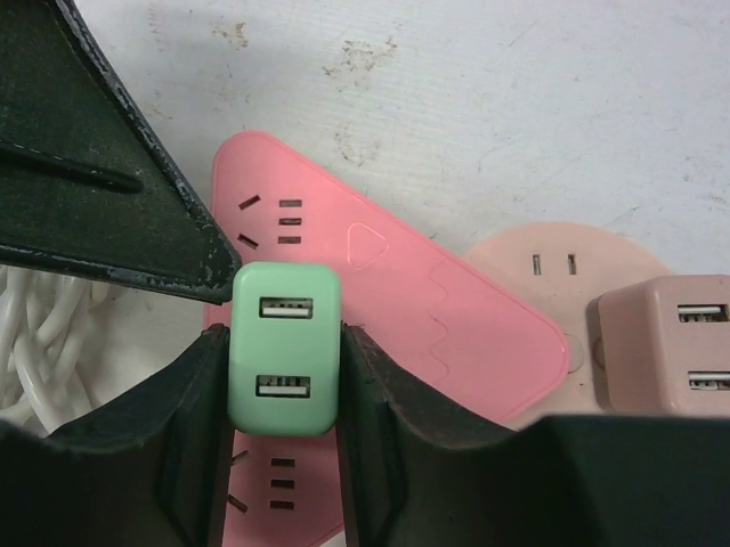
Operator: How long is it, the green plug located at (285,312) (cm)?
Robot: roughly 3.9 centimeters
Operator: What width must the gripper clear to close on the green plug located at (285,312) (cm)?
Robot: roughly 2.5 centimeters
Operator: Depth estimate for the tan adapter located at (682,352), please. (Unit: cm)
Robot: roughly 14.8 centimeters
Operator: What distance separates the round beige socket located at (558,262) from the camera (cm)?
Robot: roughly 18.3 centimeters
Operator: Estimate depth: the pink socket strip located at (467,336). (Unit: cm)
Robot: roughly 15.1 centimeters
